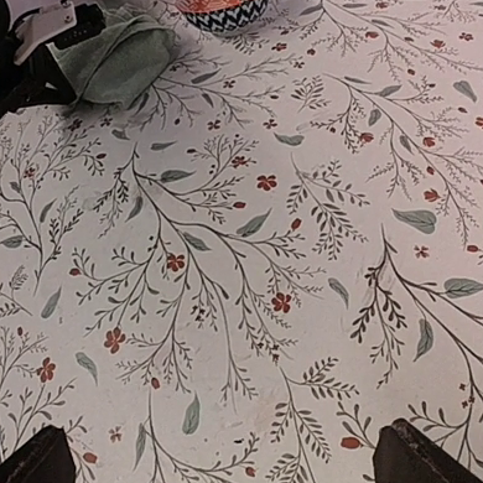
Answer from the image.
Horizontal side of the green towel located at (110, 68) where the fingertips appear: right
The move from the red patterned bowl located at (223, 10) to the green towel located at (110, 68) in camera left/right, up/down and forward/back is 12.6cm to the left, 5.4cm down and 2.9cm forward.
